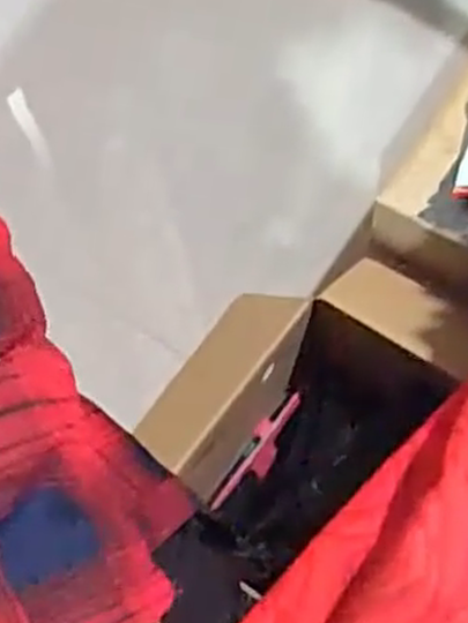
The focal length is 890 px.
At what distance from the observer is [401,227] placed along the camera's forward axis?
80.1 cm

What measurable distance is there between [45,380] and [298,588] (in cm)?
18.5

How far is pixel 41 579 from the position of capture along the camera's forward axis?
0.730 ft

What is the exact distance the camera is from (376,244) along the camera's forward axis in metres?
0.826

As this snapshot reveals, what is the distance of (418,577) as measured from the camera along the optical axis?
34.0 centimetres

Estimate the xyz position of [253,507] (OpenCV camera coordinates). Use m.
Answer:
(0.017, 0.173, 0.779)

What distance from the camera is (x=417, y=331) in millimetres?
758

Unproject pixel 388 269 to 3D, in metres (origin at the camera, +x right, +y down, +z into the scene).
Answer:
(0.141, -0.037, 0.819)

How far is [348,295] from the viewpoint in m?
0.788

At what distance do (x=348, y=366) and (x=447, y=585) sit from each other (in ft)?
1.441

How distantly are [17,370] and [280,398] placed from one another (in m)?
0.605

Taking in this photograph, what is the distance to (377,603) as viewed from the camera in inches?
13.30

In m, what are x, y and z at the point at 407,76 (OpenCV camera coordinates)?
(0.235, -0.318, 1.238)

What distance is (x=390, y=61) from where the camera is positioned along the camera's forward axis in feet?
4.089

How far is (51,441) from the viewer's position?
9.71 inches
